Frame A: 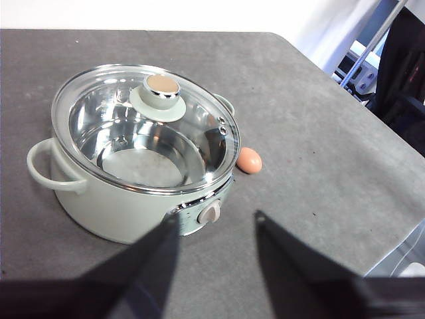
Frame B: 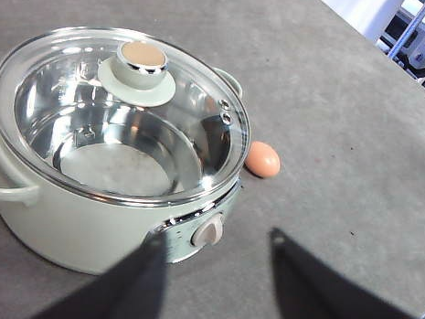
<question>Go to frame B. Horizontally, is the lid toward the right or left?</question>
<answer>left</answer>
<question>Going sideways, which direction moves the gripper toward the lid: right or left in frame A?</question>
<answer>left</answer>
